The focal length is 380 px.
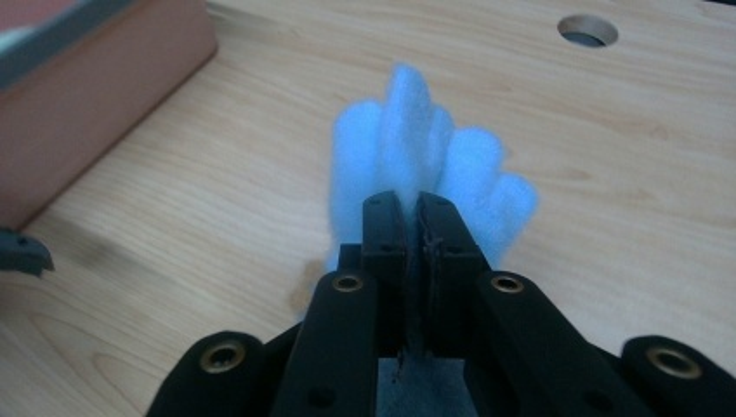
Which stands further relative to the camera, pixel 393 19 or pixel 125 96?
pixel 393 19

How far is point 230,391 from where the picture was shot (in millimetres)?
50

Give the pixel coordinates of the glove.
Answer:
(426, 148)

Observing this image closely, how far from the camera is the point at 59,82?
22.3 centimetres

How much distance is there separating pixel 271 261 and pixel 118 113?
0.163 m

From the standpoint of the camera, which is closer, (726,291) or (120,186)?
(726,291)

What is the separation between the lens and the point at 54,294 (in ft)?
0.704

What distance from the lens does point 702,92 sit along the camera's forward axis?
0.281m

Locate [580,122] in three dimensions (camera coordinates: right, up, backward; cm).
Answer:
(15.4, 6.2, -27.1)

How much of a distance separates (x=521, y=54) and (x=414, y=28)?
0.097 meters

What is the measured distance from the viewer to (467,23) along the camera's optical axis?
13.49 inches

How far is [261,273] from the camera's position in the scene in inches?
8.54

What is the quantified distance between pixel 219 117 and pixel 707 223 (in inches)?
13.02

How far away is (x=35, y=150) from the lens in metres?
0.226

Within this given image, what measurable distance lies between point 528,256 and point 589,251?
0.116 ft

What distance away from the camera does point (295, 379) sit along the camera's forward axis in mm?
51

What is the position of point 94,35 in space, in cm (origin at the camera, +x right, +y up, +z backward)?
(-16.8, 10.6, -23.0)

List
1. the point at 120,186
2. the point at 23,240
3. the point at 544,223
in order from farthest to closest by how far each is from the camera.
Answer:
the point at 120,186
the point at 544,223
the point at 23,240
